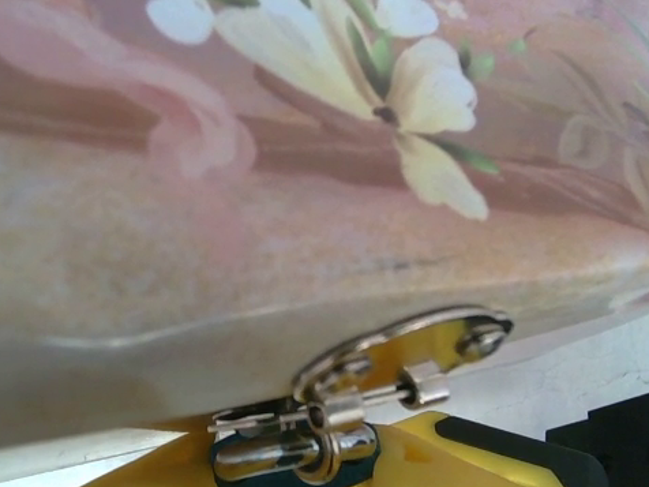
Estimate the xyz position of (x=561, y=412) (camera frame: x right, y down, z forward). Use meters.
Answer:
(0.141, 0.101, 0.323)

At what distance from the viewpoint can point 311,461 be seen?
0.070m

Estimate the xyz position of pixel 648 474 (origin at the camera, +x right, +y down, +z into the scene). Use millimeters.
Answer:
(74, 53, 125)

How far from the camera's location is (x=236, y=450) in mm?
68

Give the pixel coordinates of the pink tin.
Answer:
[273, 137]

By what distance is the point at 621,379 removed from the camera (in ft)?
1.178

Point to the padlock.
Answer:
[246,471]

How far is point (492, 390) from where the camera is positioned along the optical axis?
0.288 metres

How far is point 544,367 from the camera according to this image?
313 mm

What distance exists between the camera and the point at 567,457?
0.383 ft

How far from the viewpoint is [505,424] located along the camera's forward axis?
295mm

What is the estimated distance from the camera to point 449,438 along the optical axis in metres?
0.119
